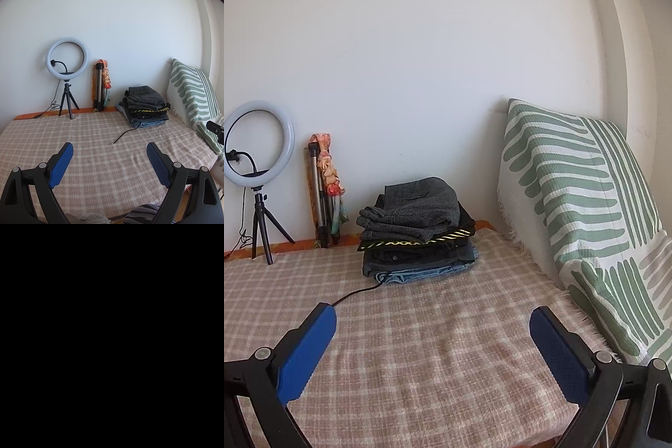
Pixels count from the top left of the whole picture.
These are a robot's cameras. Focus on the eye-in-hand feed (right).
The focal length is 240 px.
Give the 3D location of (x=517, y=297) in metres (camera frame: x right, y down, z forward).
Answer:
(0.140, 0.144, 0.439)

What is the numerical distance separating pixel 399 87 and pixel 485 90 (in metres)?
0.26

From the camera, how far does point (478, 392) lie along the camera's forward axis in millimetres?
268

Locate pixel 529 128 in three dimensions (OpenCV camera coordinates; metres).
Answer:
(0.233, -0.269, 0.597)

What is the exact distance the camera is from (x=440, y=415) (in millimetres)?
233

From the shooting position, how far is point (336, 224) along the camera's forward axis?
60.6 cm

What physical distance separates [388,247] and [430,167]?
322 millimetres

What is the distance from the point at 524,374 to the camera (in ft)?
0.96

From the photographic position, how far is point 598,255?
52.2cm

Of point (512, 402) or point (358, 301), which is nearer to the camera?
point (512, 402)

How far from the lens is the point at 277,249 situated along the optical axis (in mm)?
594

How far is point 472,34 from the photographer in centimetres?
53.4

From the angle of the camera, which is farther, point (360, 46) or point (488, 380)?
point (360, 46)

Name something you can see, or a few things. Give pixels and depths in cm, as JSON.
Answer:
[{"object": "bedspread", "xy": [428, 352], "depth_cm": 32.5}, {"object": "green striped cushion", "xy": [581, 208], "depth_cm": 55.2}]

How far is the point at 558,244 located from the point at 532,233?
10.1 cm

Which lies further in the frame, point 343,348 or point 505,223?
point 505,223

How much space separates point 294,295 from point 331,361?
22.5 cm

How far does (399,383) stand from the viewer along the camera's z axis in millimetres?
270
